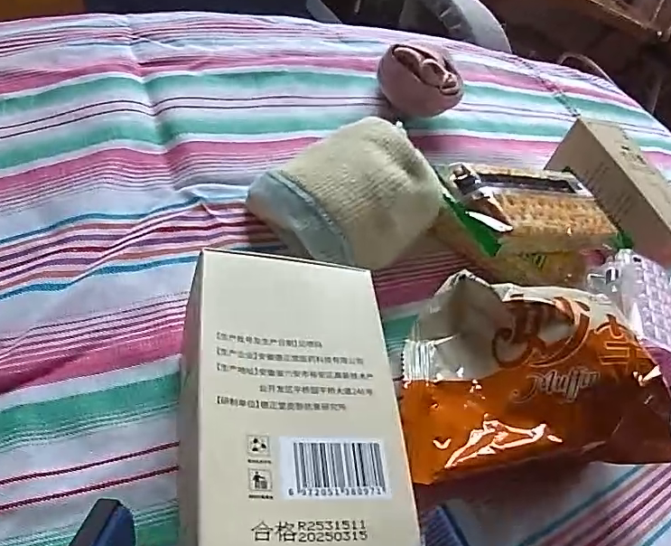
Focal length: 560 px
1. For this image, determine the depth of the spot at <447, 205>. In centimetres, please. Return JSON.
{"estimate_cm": 24.6}
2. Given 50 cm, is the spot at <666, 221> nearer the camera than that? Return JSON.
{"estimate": true}
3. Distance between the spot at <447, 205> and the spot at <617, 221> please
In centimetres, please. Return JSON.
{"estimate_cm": 12.8}
